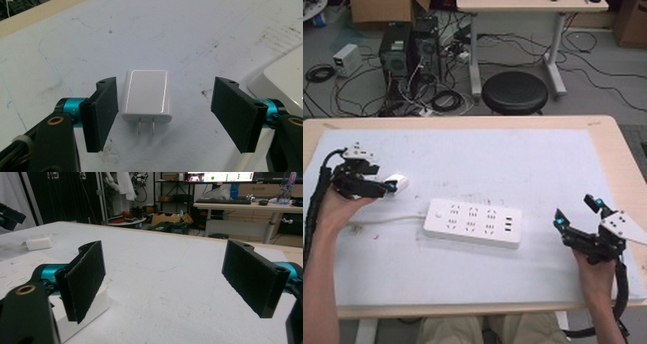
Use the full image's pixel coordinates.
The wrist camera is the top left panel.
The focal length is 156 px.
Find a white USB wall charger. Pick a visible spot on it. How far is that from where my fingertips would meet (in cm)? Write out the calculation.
Where the fingertips would meet: at (165, 88), depth ≈ 11.2 cm
White USB wall charger: at (147, 96), depth ≈ 14.6 cm
Ahead = object depth - fingertip depth = 14.6 - 11.2 = 3.4 cm
Right of the fingertips ≈ -1.4 cm
Down from the fingertips ≈ 0.8 cm
Distance = sqrt(ahead^2 + right^2 + down^2) = sqrt(3.4^2 + (-1.4)^2 + 0.8^2) = 3.8 cm
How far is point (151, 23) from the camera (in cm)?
23.4
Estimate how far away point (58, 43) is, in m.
0.22
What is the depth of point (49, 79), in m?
0.19
